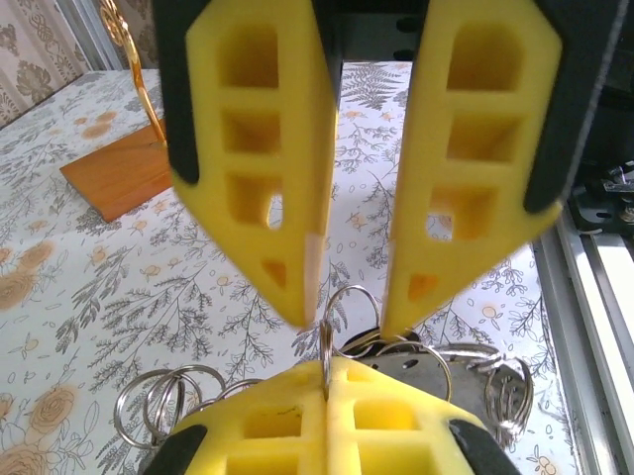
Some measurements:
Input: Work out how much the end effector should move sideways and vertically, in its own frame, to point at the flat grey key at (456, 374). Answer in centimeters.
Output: right 7.1 centimeters, then down 8.5 centimeters
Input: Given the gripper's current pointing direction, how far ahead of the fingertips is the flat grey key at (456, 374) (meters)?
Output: about 0.085 meters
